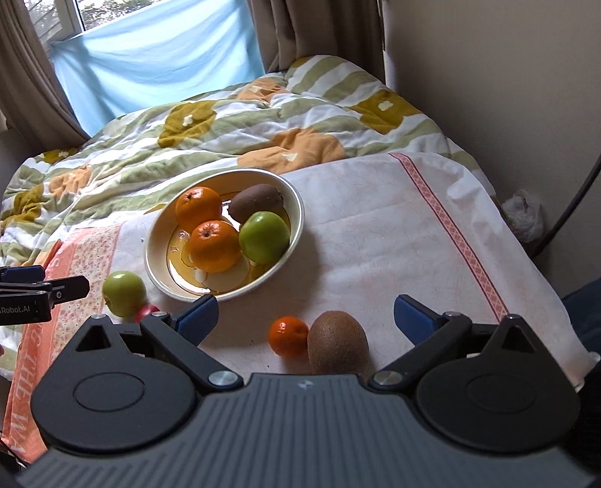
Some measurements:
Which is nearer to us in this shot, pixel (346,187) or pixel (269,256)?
Pixel (269,256)
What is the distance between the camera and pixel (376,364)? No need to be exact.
22cm
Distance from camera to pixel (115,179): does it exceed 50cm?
Yes
